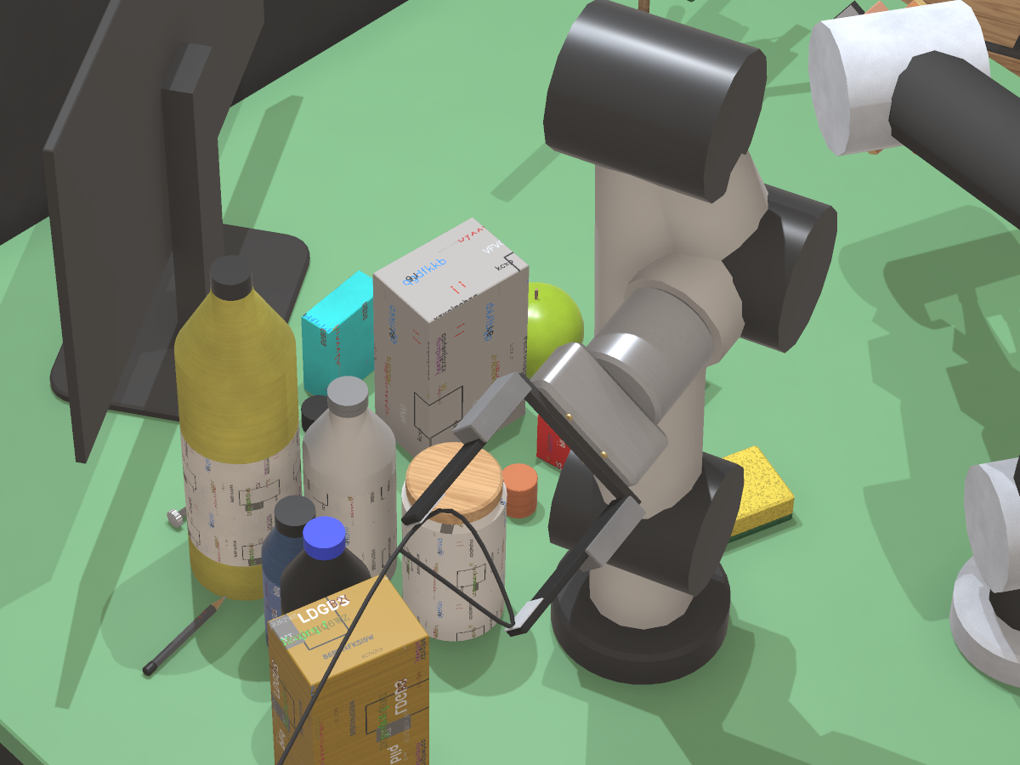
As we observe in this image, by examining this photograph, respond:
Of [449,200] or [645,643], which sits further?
[449,200]

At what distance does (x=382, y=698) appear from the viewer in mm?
2515

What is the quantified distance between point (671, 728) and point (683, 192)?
0.52 meters

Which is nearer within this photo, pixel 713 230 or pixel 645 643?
pixel 713 230

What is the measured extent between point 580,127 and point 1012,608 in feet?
1.99

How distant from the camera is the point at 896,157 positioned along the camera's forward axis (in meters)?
3.09

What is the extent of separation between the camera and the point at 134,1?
102.59 inches

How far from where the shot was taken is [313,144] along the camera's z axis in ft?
10.13

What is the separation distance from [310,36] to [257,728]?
0.74m

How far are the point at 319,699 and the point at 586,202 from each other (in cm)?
70.5

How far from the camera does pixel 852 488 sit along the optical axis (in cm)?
282.7

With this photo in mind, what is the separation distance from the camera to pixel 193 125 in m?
2.74

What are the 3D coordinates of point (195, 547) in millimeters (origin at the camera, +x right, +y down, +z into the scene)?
(-238, 125, 2725)

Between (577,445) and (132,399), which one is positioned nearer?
(577,445)

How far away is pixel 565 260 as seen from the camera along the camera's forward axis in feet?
9.83

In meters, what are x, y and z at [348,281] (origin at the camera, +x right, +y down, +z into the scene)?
(-0.128, -0.080, 2.856)

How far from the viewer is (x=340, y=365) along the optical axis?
9.375 ft
